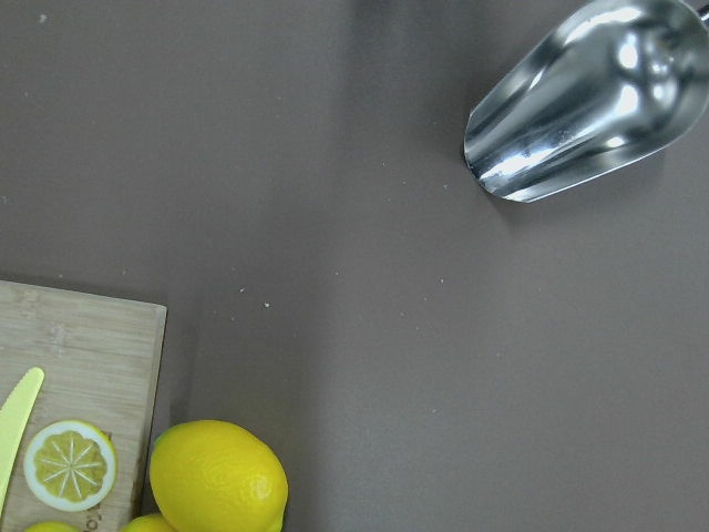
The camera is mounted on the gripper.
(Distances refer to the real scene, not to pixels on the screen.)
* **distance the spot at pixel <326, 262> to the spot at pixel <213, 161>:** 10 cm.
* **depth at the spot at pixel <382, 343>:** 35 cm.
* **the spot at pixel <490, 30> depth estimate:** 34 cm.
